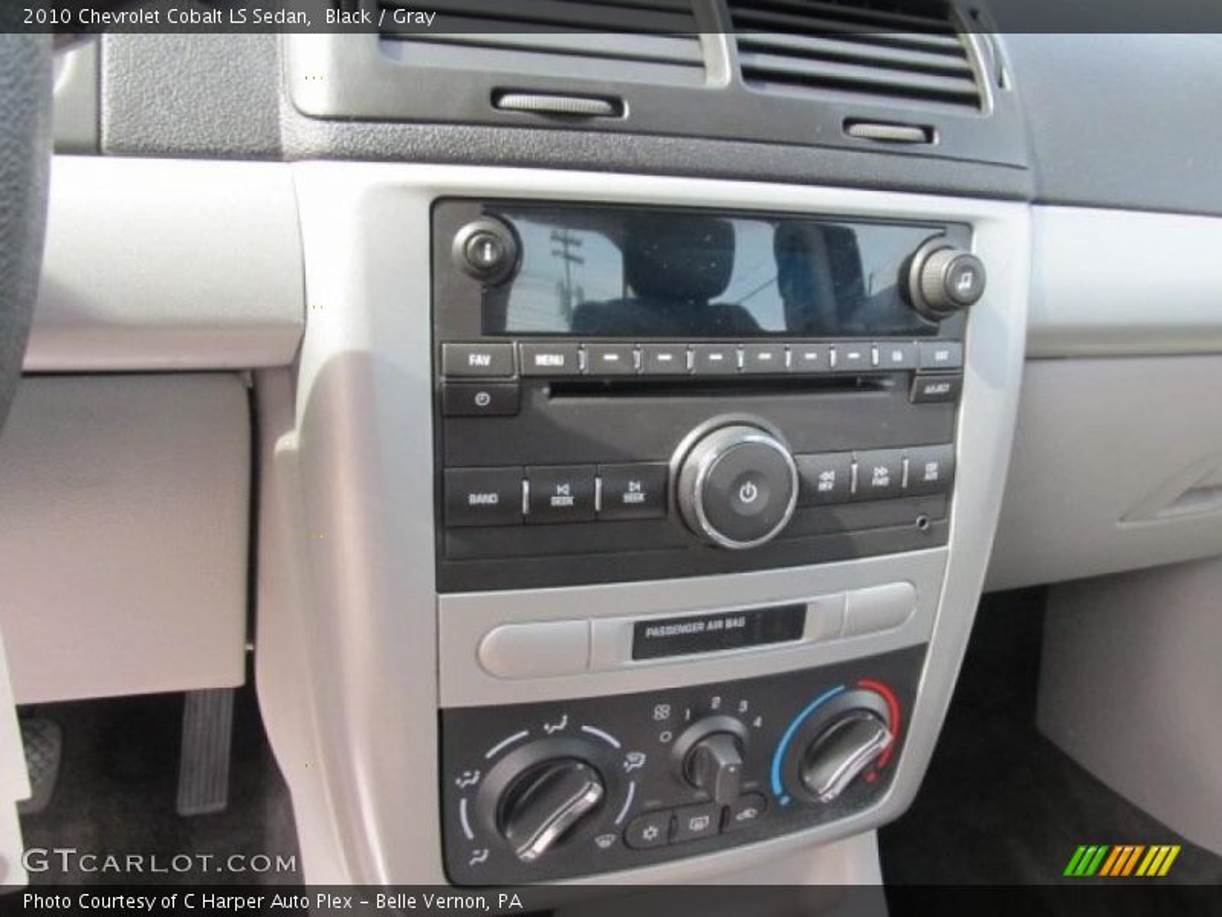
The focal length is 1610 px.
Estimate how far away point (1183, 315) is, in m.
0.65
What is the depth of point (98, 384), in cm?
53.4
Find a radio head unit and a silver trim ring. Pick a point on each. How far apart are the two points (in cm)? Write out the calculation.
Radio head unit: at (689, 388), depth ≈ 54.2 cm
Silver trim ring: at (704, 477), depth ≈ 52.9 cm
Difference in the image plane ≈ 3.0 cm
Depth difference = 54.2 − 52.9 = 1.3 cm
Distance = √(difference in the image plane² + depth difference²) = √(3.0² + 1.3²) = 3.3 cm
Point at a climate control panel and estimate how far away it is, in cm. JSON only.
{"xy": [666, 771], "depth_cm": 59.1}
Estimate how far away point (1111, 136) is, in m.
0.64
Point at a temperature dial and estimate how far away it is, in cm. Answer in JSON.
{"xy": [836, 745], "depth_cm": 61.8}
